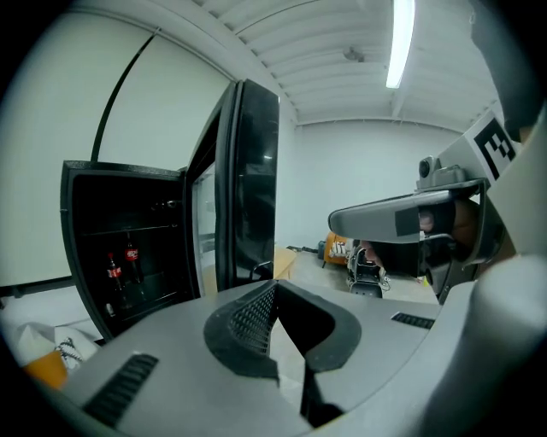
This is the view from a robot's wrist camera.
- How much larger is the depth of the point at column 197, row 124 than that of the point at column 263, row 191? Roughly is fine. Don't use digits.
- eighty-five centimetres
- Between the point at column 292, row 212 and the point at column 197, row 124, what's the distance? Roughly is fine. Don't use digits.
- two hundred fourteen centimetres
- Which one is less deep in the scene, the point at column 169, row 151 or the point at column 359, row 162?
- the point at column 169, row 151
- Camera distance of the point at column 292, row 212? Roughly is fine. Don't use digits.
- two hundred sixty-two centimetres
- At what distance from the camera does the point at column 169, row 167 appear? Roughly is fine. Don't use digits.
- eighty-five centimetres
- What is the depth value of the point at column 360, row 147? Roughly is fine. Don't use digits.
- two hundred centimetres
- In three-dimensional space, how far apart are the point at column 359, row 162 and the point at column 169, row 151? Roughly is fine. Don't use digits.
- two hundred seventy-six centimetres
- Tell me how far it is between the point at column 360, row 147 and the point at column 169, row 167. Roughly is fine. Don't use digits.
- two hundred eighty-seven centimetres
